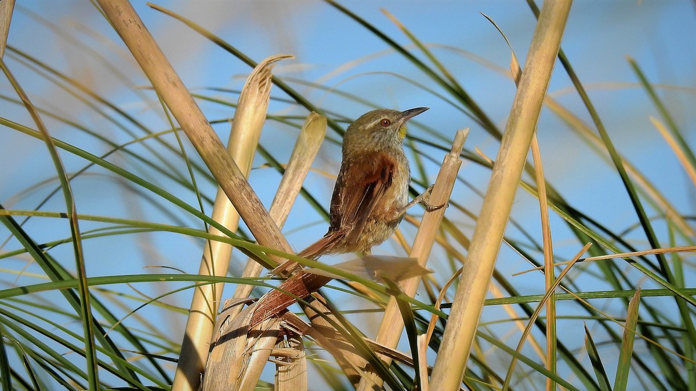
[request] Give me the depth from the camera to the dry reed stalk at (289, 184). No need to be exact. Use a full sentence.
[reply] Measured from the camera, the dry reed stalk at (289, 184) is 26 centimetres away.
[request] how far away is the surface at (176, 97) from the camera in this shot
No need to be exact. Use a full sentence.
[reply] The depth at the surface at (176, 97) is 19 centimetres.
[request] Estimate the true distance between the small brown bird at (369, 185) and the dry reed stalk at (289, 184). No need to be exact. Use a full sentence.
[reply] The direct distance between the small brown bird at (369, 185) and the dry reed stalk at (289, 184) works out to 8 centimetres.
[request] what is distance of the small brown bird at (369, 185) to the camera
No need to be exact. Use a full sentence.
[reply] In this image, the depth of the small brown bird at (369, 185) is roughly 33 centimetres.
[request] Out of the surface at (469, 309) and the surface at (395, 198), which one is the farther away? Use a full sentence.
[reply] Out of the surface at (469, 309) and the surface at (395, 198), the one further from the camera is the surface at (395, 198).
